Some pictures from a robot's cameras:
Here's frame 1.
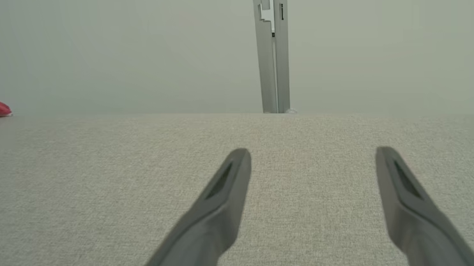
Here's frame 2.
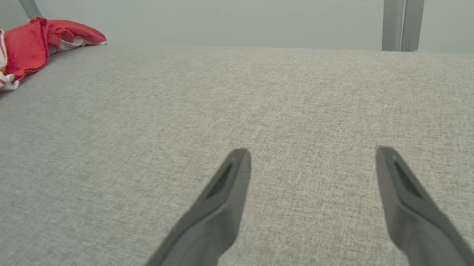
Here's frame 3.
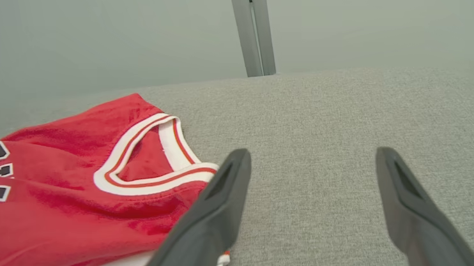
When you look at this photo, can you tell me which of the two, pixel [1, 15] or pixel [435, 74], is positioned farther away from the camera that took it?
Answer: pixel [1, 15]
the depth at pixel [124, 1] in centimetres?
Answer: roughly 69.0 centimetres
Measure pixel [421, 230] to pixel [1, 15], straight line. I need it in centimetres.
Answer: roughly 90.5 centimetres
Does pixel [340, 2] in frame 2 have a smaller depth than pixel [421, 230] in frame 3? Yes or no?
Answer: no
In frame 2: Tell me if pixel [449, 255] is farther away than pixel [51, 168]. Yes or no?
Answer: no
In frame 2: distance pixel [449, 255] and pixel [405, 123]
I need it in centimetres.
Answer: roughly 15.3 centimetres
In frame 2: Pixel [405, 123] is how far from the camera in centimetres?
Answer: roughly 19.5 centimetres
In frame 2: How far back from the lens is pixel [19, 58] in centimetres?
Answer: roughly 45.5 centimetres
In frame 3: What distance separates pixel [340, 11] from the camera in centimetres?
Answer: roughly 63.7 centimetres
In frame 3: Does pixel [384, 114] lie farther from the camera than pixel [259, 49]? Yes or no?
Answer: no
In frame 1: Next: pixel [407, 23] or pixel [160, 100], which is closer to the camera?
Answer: pixel [407, 23]
